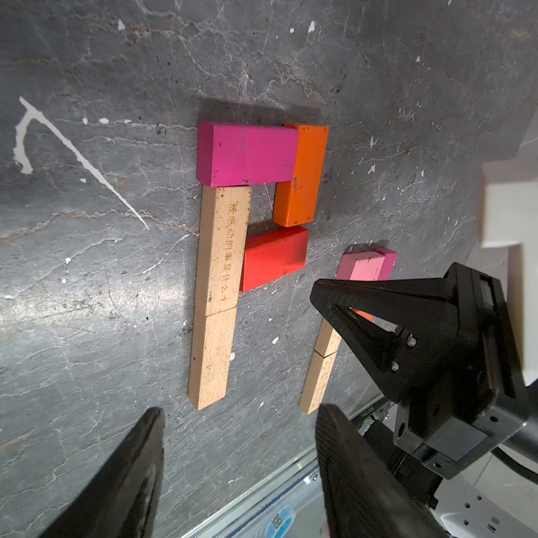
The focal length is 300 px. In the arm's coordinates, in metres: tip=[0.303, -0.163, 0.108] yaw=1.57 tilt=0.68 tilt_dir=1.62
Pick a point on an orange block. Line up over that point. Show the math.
Orange block: at (295, 193)
Spot straight below the gripper: (130, 294)
Offset right in the image ≈ 0.107 m
Offset up in the image ≈ 0.038 m
Image right, in the arm's axes = (cos(yaw), sin(yaw)) = (cos(1.57), sin(1.57)) = (0.001, 1.000)
Image up, in the arm's axes = (-sin(yaw), cos(yaw)) = (-1.000, 0.001)
Move = offset right · image right + offset up · image up = 0.107 · (0.001, 1.000) + 0.038 · (-1.000, 0.001) = (-0.038, 0.107) m
Goal = tip + move = (0.303, -0.163) + (-0.038, 0.107) = (0.265, -0.056) m
Distance to move = √((-0.038)² + 0.107²) = 0.114 m
Lined up before the move (within 0.02 m)? 0.114 ≥ 0.02, so no
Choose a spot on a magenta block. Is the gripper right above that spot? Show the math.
Magenta block: at (244, 154)
Spot straight below the gripper: (130, 294)
Offset right in the image ≈ 0.064 m
Offset up in the image ≈ 0.065 m
Image right, in the arm's axes = (cos(yaw), sin(yaw)) = (cos(1.57), sin(1.57)) = (0.001, 1.000)
Image up, in the arm's axes = (-sin(yaw), cos(yaw)) = (-1.000, 0.001)
Move = offset right · image right + offset up · image up = 0.064 · (0.001, 1.000) + 0.065 · (-1.000, 0.001) = (-0.065, 0.064) m
Goal = tip + move = (0.303, -0.163) + (-0.065, 0.064) = (0.238, -0.099) m
Distance to move = √((-0.065)² + 0.064²) = 0.091 m
Lined up (within 0.02 m)? 0.091 ≥ 0.02, so no
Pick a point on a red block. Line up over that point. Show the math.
Red block: at (274, 254)
Spot straight below the gripper: (130, 294)
Offset right in the image ≈ 0.093 m
Offset up in the image ≈ 0.001 m
Image right, in the arm's axes = (cos(yaw), sin(yaw)) = (cos(1.57), sin(1.57)) = (0.001, 1.000)
Image up, in the arm's axes = (-sin(yaw), cos(yaw)) = (-1.000, 0.001)
Move = offset right · image right + offset up · image up = 0.093 · (0.001, 1.000) + 0.001 · (-1.000, 0.001) = (-0.001, 0.093) m
Goal = tip + move = (0.303, -0.163) + (-0.001, 0.093) = (0.302, -0.070) m
Distance to move = √((-0.001)² + 0.093²) = 0.093 m
Lined up before the move (within 0.02 m)? 0.093 ≥ 0.02, so no
